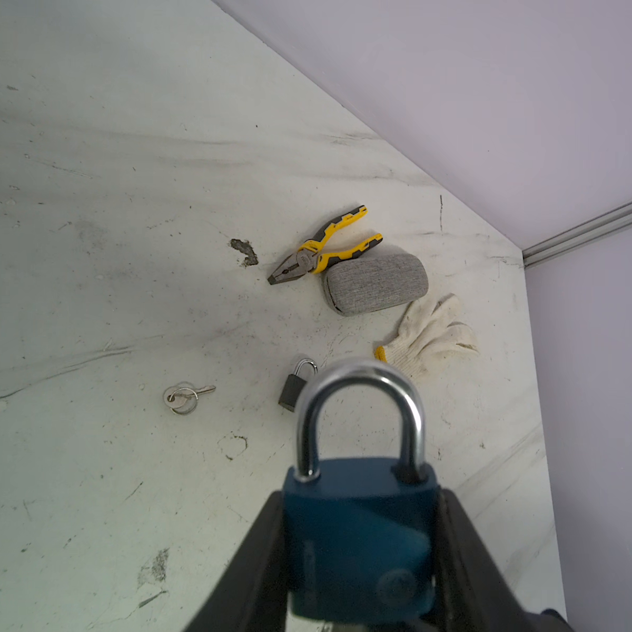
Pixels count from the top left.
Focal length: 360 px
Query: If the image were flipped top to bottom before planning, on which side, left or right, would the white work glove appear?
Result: Right.
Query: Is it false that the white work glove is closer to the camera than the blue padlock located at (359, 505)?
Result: Yes.
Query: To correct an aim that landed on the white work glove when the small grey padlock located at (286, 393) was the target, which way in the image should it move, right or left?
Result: Left.
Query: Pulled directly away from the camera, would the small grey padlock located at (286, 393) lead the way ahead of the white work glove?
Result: No.
